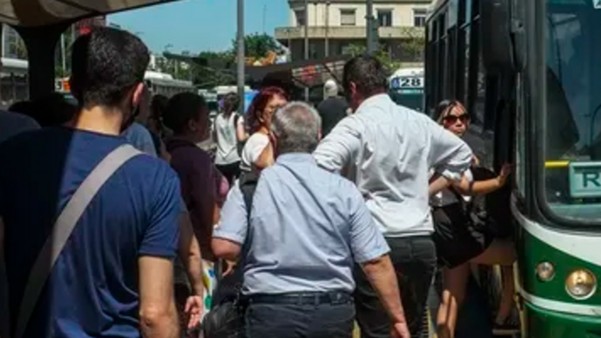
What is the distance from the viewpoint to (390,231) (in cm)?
571

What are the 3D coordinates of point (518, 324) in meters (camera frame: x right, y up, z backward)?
(1.24, -0.88, -6.56)

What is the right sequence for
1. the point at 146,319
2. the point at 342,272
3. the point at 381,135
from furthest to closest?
the point at 381,135 > the point at 342,272 > the point at 146,319

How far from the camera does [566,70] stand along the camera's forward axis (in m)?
6.24

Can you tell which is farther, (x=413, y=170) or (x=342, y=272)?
(x=413, y=170)

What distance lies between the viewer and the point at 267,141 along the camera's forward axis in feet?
22.5

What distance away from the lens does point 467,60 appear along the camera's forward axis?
9.97 m

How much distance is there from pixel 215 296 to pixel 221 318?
169 cm

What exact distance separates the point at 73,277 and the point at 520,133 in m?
3.61

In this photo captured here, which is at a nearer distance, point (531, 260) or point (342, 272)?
point (342, 272)

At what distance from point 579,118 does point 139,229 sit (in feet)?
11.5

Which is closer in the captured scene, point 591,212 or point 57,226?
point 57,226

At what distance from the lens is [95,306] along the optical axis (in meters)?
3.34

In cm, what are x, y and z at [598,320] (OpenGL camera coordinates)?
(154, -79, -595)

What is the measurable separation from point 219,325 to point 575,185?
2.33 meters

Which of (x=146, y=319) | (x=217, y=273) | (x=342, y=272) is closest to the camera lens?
(x=146, y=319)

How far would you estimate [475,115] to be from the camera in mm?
9319

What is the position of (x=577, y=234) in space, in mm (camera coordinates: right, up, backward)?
(1445, -346, -5992)

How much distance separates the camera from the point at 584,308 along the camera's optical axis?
5.96 m

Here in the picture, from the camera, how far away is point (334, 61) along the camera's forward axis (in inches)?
1245

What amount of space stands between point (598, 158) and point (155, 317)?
11.5 feet

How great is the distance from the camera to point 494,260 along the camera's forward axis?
6910mm

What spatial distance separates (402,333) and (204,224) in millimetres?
1491
